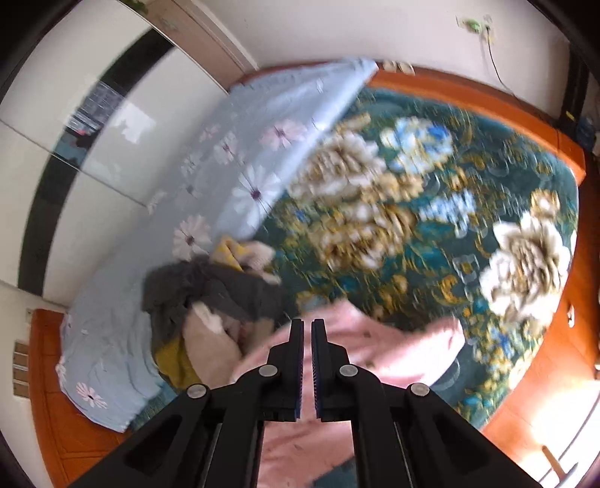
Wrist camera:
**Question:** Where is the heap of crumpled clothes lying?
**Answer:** On the bed

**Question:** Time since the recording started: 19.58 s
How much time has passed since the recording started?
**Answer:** The recording started 19.58 s ago.

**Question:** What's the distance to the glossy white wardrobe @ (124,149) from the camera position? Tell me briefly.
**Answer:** Close to 0.907 meters.

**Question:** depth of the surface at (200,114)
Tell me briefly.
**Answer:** Somewhere near 1.073 meters.

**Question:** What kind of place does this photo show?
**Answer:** It shows a bedroom with a large bed.

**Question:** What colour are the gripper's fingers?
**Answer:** Black

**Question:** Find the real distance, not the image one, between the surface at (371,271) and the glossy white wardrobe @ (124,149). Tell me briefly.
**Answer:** Roughly 1.428 meters in a straight line.

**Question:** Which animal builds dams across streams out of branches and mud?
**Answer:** The beaver

